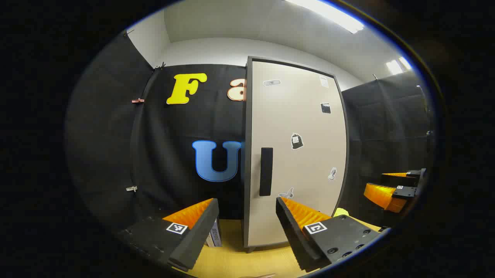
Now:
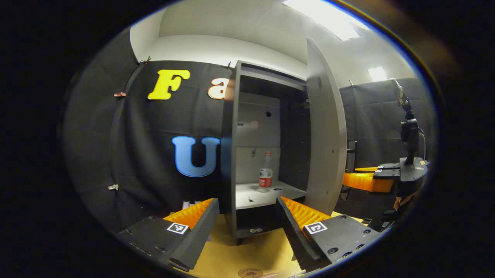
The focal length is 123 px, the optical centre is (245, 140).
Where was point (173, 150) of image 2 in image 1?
[193, 154]
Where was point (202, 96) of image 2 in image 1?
[221, 99]
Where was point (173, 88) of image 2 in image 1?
[191, 92]
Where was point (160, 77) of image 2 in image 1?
[177, 82]
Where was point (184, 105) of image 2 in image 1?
[203, 109]
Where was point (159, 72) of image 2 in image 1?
[175, 76]
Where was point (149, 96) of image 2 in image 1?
[167, 101]
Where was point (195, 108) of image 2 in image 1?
[214, 111]
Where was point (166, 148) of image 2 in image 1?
[187, 153]
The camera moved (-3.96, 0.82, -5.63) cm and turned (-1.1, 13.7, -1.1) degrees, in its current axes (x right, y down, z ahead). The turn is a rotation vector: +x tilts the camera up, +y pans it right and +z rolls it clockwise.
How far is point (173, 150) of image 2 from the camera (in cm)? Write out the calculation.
In image 1: (193, 154)
Lens distortion: too large to triangulate
Depth ≈ 70.9 cm
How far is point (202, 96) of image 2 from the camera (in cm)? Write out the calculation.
In image 1: (221, 99)
Lens distortion: too large to triangulate
Depth ≈ 81.0 cm
